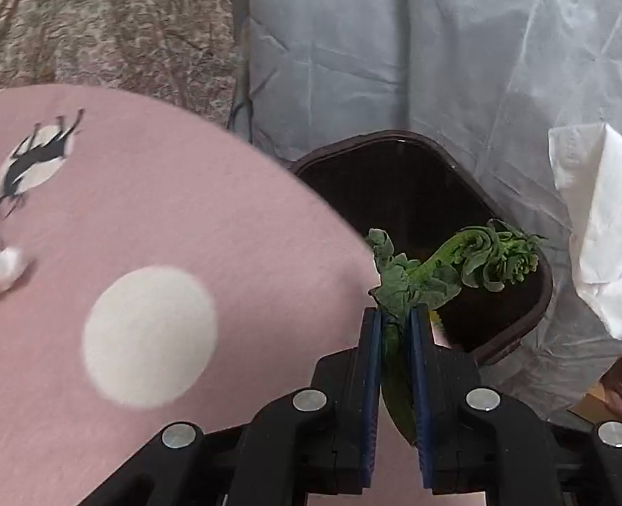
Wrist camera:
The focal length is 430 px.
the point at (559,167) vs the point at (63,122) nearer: The point at (559,167).
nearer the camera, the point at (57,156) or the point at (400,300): The point at (400,300).
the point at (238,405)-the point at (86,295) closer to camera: The point at (238,405).
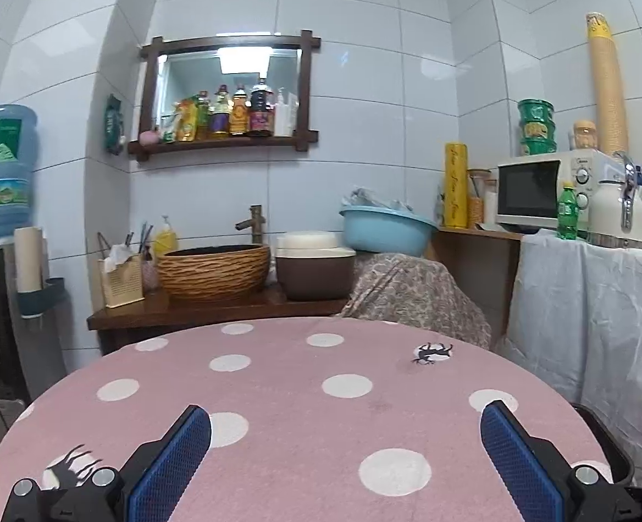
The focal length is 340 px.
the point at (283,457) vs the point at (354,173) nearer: The point at (283,457).
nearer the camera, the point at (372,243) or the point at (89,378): The point at (89,378).
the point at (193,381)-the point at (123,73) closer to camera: The point at (193,381).
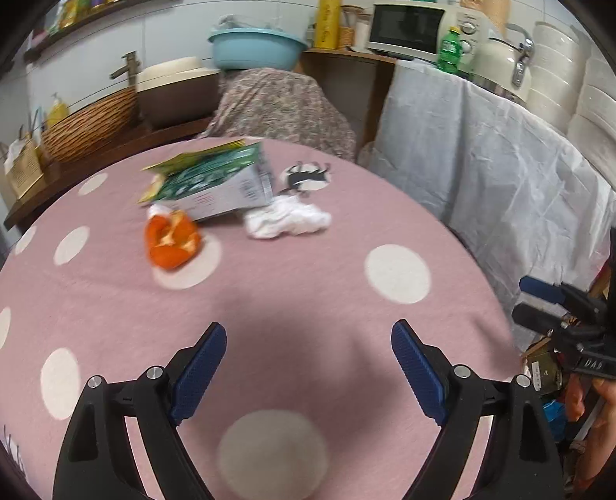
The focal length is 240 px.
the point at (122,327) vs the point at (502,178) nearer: The point at (122,327).
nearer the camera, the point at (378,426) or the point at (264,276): The point at (378,426).
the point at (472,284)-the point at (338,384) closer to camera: The point at (338,384).
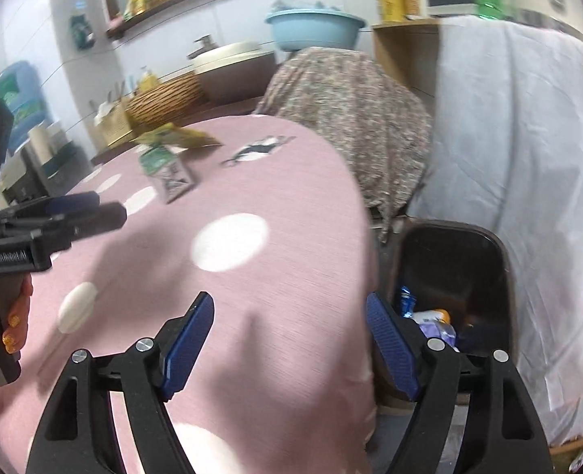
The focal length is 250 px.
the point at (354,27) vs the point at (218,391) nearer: The point at (218,391).
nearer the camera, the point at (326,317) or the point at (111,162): The point at (326,317).
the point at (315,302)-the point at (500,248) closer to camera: The point at (315,302).
